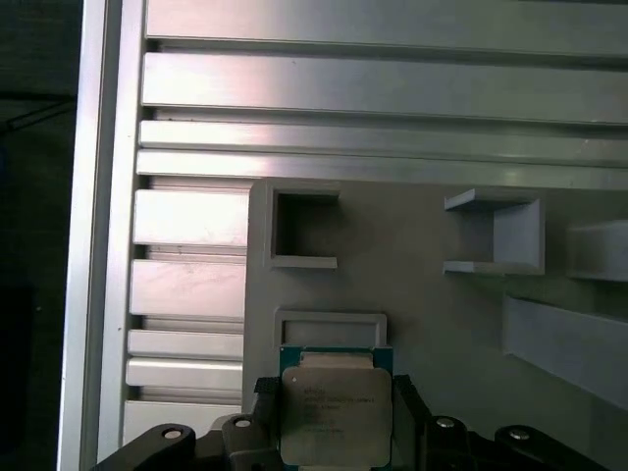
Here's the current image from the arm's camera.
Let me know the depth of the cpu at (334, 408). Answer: 14.8 centimetres
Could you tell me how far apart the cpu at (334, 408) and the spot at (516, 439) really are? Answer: 6.5 centimetres
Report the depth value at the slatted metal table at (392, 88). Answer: 22.3 centimetres
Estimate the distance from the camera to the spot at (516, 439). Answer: 10.6 centimetres
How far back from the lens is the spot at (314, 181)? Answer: 21.8 centimetres
